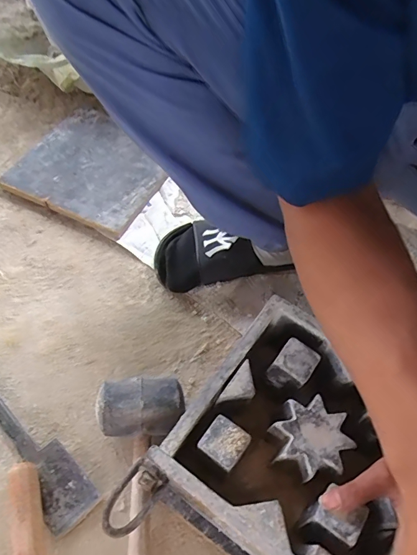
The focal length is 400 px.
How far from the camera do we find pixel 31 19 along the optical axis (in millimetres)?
1066

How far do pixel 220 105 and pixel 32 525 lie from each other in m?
0.48

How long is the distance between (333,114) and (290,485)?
0.36 metres

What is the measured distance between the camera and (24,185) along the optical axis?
698mm

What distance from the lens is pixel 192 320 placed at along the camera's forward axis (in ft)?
1.96

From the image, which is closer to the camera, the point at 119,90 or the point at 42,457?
the point at 119,90

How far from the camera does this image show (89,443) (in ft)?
1.60

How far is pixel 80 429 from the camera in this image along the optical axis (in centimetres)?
49.6

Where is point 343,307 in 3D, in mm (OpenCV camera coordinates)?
(97, 22, 292)

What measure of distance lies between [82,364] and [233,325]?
222 mm

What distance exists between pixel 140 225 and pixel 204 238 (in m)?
0.14

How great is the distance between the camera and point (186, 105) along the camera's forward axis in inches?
16.65

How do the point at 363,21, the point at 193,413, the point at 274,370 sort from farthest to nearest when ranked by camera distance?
the point at 274,370
the point at 193,413
the point at 363,21

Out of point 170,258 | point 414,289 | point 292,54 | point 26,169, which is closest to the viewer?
point 292,54

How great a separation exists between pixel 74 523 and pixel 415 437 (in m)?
0.39

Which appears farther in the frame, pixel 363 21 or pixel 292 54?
pixel 292 54

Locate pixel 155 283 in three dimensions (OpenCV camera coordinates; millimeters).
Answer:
(-82, 10, 627)

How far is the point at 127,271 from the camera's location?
63.6 centimetres

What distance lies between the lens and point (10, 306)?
58.2 centimetres

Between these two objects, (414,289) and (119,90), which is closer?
(414,289)

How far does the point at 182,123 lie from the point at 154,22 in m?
0.10

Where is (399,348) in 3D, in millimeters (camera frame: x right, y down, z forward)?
(124, 47, 265)

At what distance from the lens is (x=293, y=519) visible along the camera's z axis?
0.40 m
